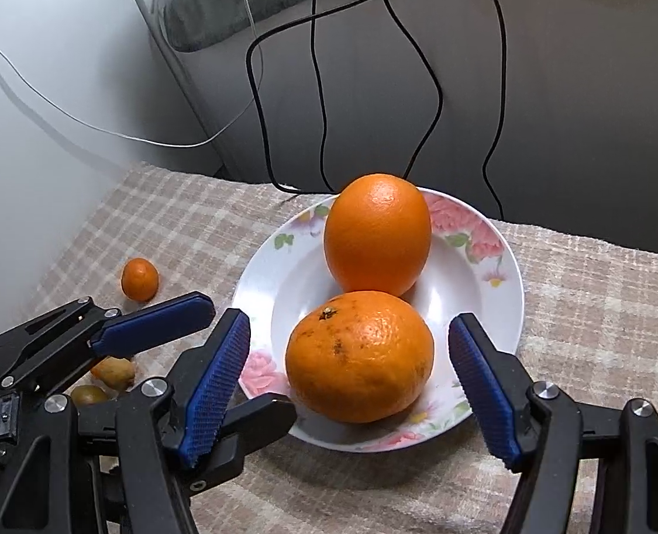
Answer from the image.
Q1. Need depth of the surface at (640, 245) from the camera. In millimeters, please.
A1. 308

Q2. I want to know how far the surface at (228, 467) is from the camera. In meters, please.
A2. 0.086

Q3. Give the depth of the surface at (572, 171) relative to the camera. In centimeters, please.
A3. 29.8

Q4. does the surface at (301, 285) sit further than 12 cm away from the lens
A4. yep

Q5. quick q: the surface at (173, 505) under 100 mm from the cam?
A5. yep

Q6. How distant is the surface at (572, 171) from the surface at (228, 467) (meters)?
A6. 0.379

